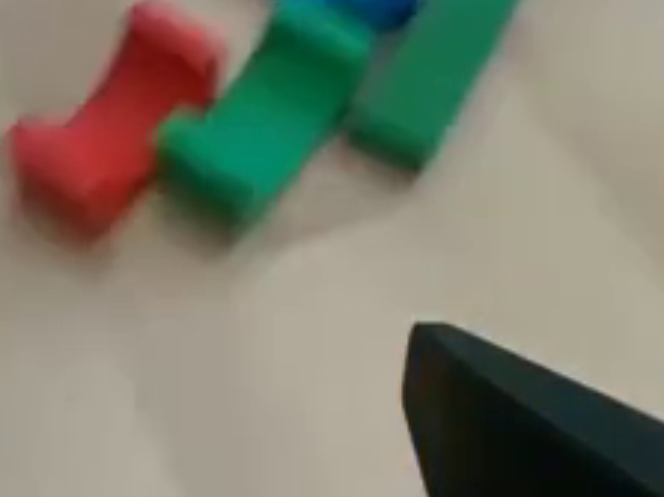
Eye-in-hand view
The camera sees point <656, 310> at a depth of 280 millimeters.
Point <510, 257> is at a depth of 280 millimeters.
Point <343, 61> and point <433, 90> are 30 millimeters apart.
